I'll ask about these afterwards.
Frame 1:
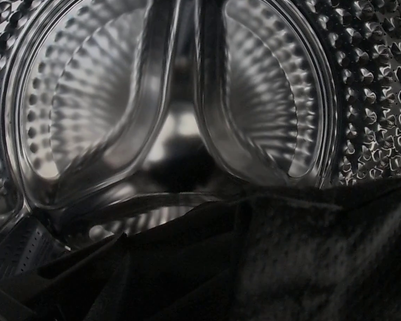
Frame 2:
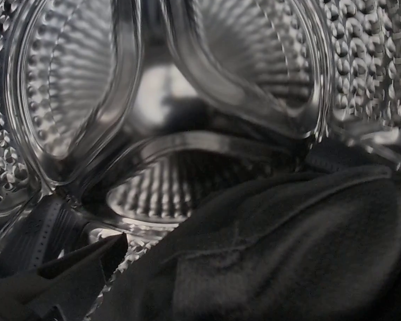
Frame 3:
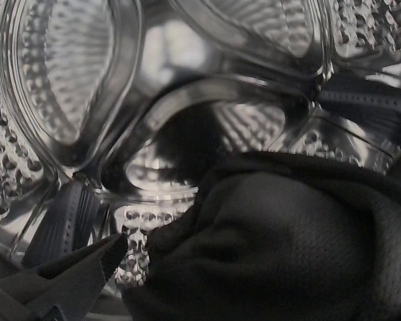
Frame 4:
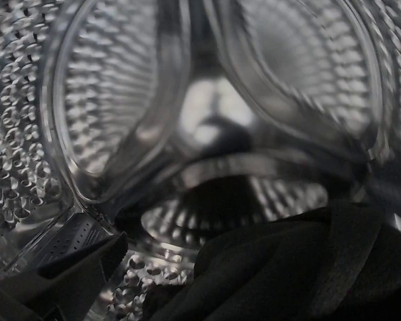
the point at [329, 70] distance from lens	0.156 m
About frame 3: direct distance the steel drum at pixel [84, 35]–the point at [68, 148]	0.137 m
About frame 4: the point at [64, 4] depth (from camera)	0.130 m
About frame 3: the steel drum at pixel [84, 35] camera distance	0.146 m
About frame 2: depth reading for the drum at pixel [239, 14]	0.165 m
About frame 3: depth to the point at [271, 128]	0.237 m
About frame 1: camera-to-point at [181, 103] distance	0.163 m
